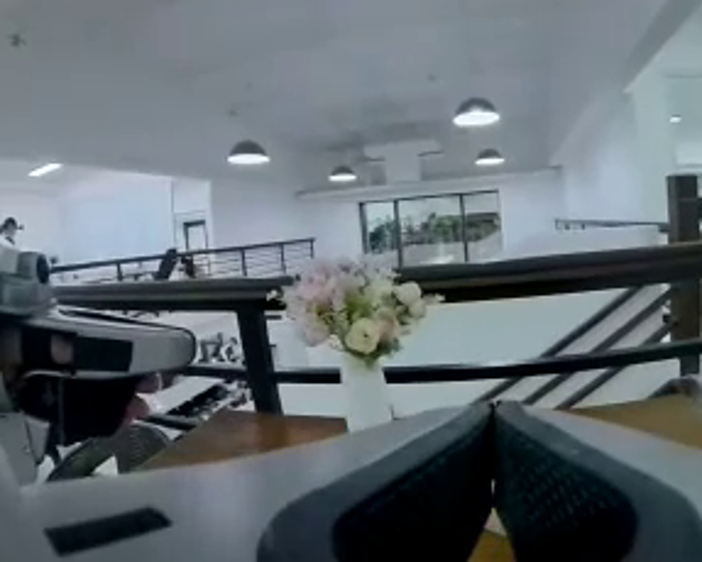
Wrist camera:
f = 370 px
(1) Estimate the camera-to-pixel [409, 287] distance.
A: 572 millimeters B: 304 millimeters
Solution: A
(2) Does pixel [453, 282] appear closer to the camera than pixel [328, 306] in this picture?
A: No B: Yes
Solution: A
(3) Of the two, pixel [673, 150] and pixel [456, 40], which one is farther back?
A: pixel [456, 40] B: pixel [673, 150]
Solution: A
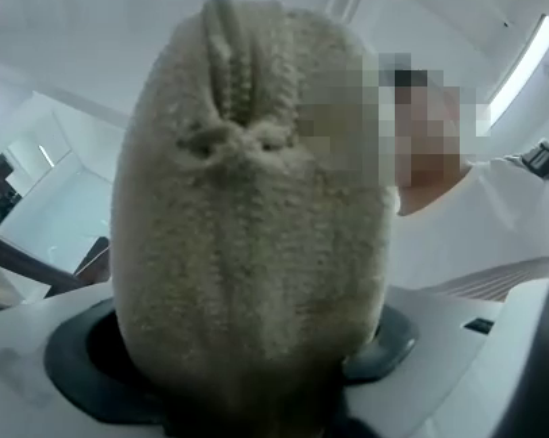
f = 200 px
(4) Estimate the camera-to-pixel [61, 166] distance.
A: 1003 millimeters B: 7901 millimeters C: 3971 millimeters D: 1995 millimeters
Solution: D
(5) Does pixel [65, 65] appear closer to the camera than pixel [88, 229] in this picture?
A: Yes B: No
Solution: A
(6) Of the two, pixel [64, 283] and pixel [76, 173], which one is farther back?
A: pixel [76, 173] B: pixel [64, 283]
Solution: A
